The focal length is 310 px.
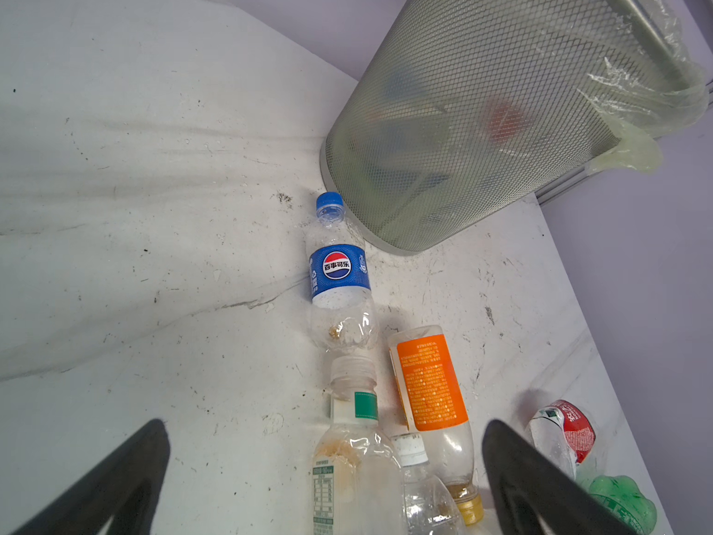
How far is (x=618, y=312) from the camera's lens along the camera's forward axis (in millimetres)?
738

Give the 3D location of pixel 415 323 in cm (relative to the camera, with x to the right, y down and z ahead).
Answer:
(7.1, 6.4, 40.0)

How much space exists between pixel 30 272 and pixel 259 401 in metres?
0.19

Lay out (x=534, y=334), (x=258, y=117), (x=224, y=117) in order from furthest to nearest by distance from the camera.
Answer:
(x=534, y=334) > (x=258, y=117) > (x=224, y=117)

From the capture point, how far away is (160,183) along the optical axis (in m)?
0.28

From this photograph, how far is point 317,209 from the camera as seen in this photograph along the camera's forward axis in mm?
341

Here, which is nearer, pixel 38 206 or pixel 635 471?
pixel 38 206

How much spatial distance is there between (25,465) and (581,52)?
41.2cm

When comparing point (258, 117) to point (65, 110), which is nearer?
point (65, 110)

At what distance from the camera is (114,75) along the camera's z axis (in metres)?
0.29

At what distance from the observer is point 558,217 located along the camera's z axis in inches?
34.61

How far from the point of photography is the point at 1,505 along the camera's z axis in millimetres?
154

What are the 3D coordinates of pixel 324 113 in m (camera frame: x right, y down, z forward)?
(-0.051, -0.219, 0.470)

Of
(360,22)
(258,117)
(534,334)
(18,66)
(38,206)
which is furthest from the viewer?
(534,334)

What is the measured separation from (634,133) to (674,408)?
25.32 inches

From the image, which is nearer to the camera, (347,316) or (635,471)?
(347,316)

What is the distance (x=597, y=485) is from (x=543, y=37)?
51.0 cm

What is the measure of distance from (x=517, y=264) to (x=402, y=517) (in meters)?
0.52

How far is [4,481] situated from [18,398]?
0.04 metres

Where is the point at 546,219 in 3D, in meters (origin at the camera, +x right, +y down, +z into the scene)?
(0.513, -0.124, 0.905)

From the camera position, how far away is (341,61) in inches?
21.97

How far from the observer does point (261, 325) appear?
0.919 ft

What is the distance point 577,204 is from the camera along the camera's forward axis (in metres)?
0.85
